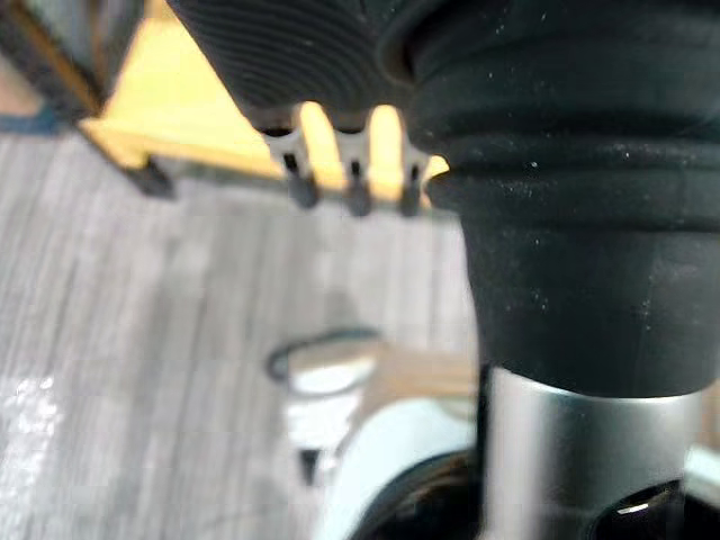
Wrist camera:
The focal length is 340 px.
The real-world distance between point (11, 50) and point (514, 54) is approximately 18 inches.
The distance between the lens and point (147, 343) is 20 inches.
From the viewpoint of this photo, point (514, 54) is 2 inches away.
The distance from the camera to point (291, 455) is 20 inches.
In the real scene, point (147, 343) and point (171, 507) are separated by 9 inches, point to point.
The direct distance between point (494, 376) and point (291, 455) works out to 21 inches.
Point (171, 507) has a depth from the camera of 19 inches.
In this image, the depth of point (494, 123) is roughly 2 inches.
